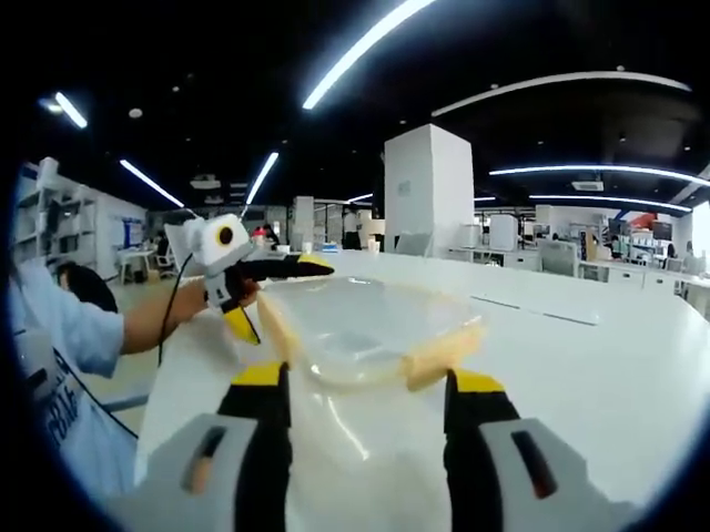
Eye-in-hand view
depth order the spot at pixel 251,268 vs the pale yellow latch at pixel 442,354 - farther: spot at pixel 251,268
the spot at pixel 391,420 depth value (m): 0.15
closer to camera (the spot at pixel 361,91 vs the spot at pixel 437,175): spot at pixel 361,91
